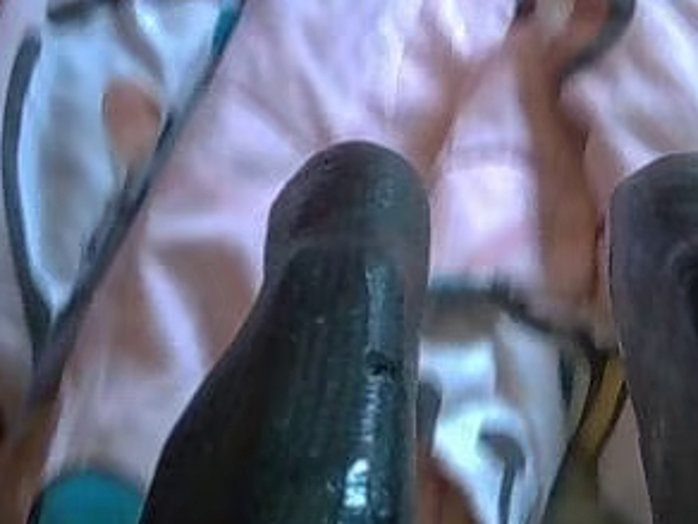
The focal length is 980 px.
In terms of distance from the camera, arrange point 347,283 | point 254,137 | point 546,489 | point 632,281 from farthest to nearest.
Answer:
1. point 254,137
2. point 546,489
3. point 632,281
4. point 347,283

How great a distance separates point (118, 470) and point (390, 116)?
18.5 cm

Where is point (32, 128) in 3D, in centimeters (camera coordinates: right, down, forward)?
(-11.2, -4.8, 35.0)

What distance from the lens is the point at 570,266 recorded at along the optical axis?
0.34 metres

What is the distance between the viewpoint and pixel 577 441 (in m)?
0.35

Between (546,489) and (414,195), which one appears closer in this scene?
(414,195)

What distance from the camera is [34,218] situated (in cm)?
34.5

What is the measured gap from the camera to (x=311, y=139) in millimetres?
395

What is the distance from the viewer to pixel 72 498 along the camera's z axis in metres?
0.32

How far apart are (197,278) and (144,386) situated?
4.0 centimetres

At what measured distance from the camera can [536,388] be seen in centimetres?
33.2

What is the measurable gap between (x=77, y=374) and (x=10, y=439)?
0.137ft

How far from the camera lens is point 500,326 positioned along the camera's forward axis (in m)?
0.33

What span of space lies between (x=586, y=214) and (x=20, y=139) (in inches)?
8.04

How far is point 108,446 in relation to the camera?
1.074 feet

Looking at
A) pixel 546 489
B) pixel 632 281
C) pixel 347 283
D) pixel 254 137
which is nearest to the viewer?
pixel 347 283

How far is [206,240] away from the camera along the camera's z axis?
1.162 feet

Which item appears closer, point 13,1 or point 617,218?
point 617,218

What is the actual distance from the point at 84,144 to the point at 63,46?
39 millimetres

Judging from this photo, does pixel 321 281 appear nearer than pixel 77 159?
Yes

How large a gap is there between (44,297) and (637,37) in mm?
235

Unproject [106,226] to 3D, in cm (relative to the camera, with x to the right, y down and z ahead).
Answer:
(-8.7, -1.4, 35.8)

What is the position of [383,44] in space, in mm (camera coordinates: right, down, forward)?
(15, -98, 429)
